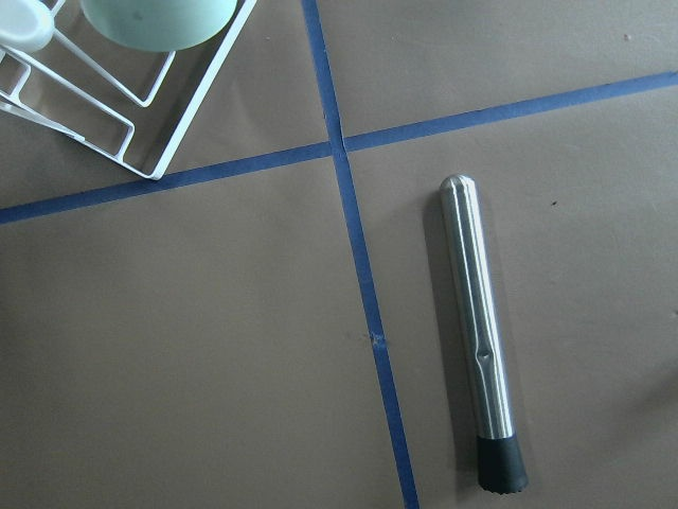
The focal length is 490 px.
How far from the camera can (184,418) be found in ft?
1.109

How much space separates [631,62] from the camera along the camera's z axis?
0.332 metres

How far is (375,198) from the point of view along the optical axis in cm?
33.4

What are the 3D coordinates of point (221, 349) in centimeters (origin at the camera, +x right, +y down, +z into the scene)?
(-8.0, 6.3, 33.7)

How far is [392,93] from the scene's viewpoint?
331mm

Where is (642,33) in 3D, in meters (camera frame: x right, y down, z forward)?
(0.205, -0.152, 0.332)

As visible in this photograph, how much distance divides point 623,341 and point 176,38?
0.336m

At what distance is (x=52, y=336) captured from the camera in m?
0.334

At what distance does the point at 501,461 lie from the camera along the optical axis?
0.319 metres

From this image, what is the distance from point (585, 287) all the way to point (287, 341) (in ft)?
0.682

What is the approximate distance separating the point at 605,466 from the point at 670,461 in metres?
0.047

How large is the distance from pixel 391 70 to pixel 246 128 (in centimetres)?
10.5

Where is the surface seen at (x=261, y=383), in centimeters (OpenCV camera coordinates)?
(-5.4, 8.6, 33.8)

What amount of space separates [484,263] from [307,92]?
6.42 inches

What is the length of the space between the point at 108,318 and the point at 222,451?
120mm

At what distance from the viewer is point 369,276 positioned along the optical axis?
0.336m

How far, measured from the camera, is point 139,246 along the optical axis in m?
0.333

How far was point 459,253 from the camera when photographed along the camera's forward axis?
0.323 m
